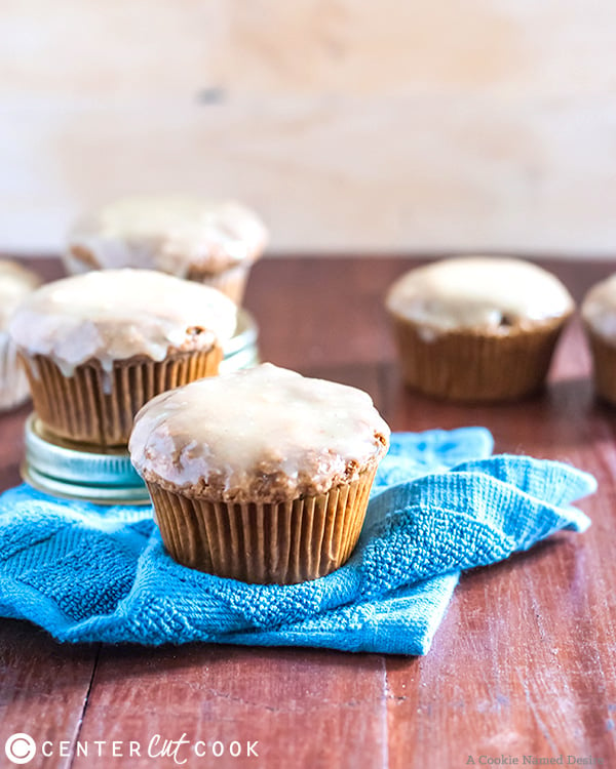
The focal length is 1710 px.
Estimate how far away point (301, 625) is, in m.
0.490
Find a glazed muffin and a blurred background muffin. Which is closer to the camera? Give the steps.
Glazed muffin: at (261, 473), depth: about 48.5 cm
Blurred background muffin: at (116, 347), depth: about 55.8 cm
Compare the depths: 48.5 < 55.8
Closer to the camera: glazed muffin
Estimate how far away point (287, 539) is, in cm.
49.7
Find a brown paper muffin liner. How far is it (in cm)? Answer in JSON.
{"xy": [263, 533], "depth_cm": 49.5}
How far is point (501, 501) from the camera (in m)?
0.532
